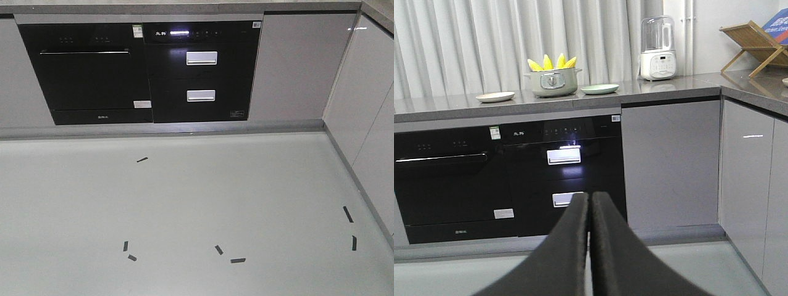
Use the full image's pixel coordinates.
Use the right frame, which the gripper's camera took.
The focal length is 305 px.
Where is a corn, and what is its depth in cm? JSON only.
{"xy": [547, 63], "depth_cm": 164.7}
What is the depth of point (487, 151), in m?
1.500
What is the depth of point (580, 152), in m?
1.504
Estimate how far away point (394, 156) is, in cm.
150.2
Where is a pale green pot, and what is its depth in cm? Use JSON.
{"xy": [552, 82], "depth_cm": 147.8}
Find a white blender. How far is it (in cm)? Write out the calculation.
Position in the image: (657, 49)
Endpoints: (640, 48), (674, 48)
Span in the image = 674 − 640 = 34 px
Physical span ≈ 21.6 cm
Distance from the camera = focal length × physical span ÷ span in the image = 305 × 21.6 ÷ 34 = 193.8 cm
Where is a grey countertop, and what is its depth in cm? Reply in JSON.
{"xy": [665, 92], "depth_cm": 140.2}
